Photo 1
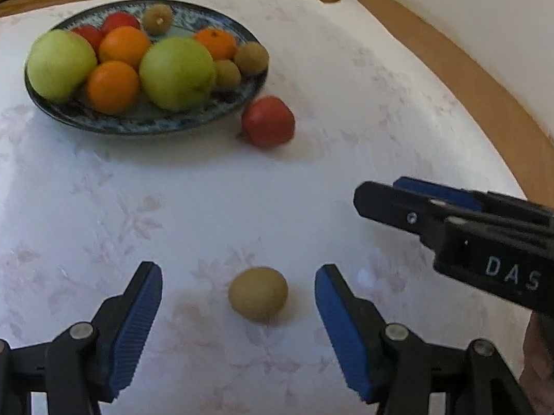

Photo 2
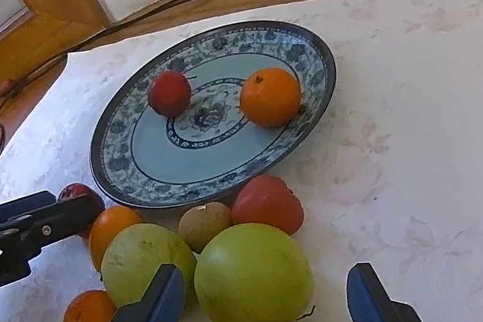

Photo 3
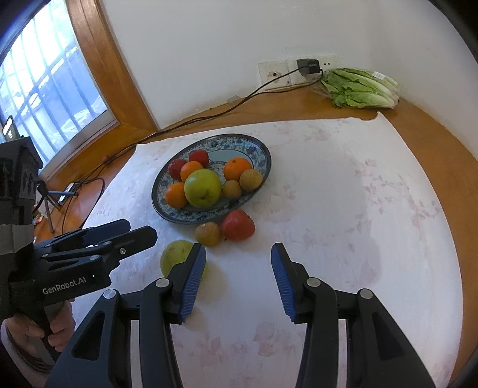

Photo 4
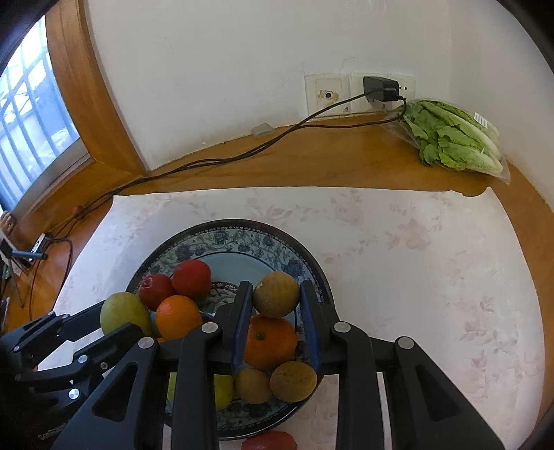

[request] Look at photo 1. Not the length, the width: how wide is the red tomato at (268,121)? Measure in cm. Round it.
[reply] Around 3 centimeters.
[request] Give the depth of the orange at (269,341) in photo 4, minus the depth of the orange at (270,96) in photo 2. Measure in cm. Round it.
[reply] -9 centimeters.
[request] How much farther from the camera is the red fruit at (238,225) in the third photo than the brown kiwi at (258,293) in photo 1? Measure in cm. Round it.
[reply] 5 centimeters.
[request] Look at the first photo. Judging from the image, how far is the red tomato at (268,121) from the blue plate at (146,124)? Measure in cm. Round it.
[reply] Around 7 centimeters.
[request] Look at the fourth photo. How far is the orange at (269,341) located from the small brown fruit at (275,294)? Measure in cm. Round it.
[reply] Around 3 centimeters.
